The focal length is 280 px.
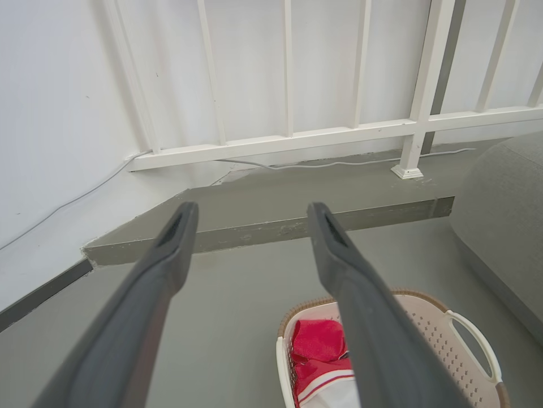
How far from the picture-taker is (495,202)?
55.6 centimetres

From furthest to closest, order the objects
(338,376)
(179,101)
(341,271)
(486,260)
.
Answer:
(179,101), (486,260), (338,376), (341,271)

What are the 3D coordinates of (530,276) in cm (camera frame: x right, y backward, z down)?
(44.2, -49.8, 12.3)

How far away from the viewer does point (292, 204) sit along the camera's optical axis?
852 millimetres

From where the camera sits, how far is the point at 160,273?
0.07 metres

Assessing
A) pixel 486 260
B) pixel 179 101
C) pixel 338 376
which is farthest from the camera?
pixel 179 101

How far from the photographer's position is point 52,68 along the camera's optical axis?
1.731 ft

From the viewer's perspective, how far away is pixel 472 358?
428mm

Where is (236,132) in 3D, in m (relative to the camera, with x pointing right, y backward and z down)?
(-0.130, -1.024, -0.268)

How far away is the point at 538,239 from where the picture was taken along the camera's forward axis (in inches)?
18.87

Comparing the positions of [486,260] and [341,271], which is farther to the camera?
[486,260]

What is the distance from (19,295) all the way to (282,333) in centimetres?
66.8

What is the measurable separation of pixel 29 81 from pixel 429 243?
1.03 m

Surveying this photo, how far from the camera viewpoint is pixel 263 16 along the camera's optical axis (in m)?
0.83

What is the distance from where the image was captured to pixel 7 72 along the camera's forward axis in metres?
0.47

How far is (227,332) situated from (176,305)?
5.80 inches

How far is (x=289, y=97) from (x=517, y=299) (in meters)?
0.66

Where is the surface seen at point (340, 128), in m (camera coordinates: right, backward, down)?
(0.203, -0.839, -0.226)

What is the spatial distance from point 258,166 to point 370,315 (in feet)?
3.31

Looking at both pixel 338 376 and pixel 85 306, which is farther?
pixel 85 306

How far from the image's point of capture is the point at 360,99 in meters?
0.78

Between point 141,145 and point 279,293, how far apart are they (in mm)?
554

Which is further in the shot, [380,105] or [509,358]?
[380,105]
